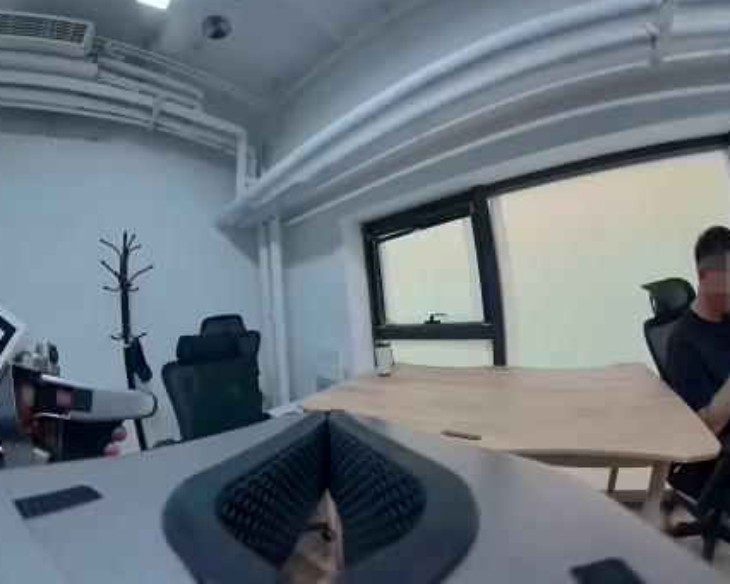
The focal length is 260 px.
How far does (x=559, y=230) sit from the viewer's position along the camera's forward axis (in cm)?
132.1

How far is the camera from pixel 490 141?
4.032 ft

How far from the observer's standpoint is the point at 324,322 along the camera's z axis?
2025 mm

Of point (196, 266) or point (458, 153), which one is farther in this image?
point (196, 266)

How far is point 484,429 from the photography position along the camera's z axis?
70.1 centimetres

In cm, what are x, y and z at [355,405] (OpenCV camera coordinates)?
(-3.2, 46.0, 100.4)

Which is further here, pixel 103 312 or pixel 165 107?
pixel 165 107

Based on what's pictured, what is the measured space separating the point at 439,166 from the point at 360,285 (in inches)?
40.12

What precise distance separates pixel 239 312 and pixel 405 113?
1979 mm

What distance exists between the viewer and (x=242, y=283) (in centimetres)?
219.7

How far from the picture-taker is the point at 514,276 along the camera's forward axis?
1498 millimetres

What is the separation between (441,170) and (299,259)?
1.365m

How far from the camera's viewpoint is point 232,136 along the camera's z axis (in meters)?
2.018

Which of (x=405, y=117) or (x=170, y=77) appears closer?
(x=405, y=117)

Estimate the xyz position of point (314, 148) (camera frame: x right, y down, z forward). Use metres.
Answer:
(-0.268, -0.808, 1.313)

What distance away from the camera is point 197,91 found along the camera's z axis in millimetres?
1558

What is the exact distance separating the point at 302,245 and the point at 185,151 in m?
1.392

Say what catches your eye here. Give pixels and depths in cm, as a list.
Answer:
- wooden counter (535, 410): 75.0 cm
